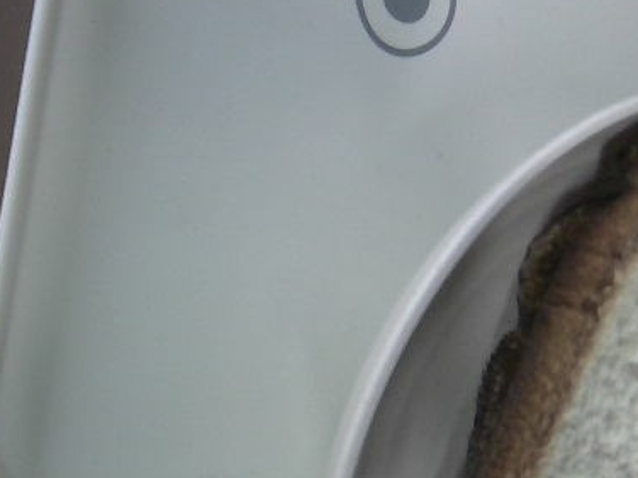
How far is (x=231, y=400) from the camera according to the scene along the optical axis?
8.80 inches

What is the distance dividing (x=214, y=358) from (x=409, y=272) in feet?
0.227

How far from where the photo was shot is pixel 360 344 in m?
0.244

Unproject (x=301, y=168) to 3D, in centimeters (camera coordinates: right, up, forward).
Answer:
(-0.5, 2.0, 23.1)

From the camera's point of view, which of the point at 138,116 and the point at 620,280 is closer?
the point at 620,280

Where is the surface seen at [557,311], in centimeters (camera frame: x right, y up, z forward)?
(4.7, -1.4, 16.0)

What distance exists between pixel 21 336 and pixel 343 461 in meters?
0.093

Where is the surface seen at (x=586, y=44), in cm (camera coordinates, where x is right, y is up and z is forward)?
(8.8, 6.4, 27.6)

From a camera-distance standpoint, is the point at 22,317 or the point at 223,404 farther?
the point at 223,404

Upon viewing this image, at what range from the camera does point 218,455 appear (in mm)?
222

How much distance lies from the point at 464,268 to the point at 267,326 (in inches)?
3.01

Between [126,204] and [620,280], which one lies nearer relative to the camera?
[620,280]

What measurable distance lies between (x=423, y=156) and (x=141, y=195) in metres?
0.090

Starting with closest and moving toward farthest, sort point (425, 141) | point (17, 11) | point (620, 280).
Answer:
1. point (620, 280)
2. point (17, 11)
3. point (425, 141)

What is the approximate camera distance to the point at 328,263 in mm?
237

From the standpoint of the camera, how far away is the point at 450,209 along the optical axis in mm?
256

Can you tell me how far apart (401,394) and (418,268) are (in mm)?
89

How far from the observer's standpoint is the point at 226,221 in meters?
0.221

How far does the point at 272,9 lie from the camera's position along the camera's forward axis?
0.224 meters

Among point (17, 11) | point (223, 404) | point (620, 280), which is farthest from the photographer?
point (223, 404)

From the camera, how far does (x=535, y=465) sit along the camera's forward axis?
0.155 meters

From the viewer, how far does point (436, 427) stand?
17.1 centimetres

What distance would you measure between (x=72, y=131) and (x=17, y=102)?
15mm
